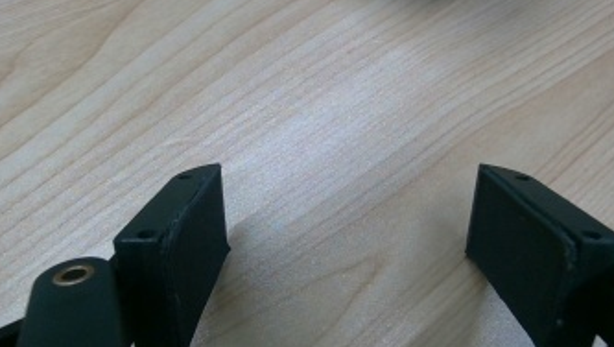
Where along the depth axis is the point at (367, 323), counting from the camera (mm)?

That's 94 millimetres.

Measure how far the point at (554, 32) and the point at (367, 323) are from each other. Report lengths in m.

0.123 metres or so.

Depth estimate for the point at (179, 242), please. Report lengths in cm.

Depth: 7.0 centimetres.

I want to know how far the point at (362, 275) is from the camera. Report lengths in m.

Estimated at 0.100 metres.

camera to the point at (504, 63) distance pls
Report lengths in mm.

About 135 millimetres from the camera.

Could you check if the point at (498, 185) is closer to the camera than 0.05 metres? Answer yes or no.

No

